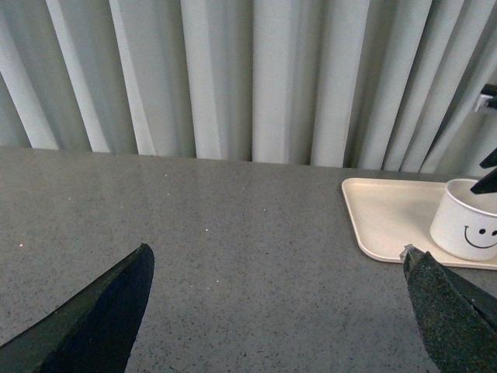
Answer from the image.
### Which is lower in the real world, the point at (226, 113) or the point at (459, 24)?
the point at (226, 113)

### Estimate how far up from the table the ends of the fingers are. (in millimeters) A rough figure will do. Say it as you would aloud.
two hundred thirty-four millimetres

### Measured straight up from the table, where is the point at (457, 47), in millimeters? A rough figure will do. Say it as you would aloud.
two hundred forty-five millimetres

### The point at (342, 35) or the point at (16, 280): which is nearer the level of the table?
the point at (16, 280)

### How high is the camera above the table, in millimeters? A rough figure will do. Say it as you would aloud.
three hundred five millimetres

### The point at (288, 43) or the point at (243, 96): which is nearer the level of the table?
the point at (243, 96)

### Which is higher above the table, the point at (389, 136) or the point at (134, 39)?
the point at (134, 39)

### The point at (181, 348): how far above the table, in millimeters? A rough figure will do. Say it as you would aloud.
zero millimetres

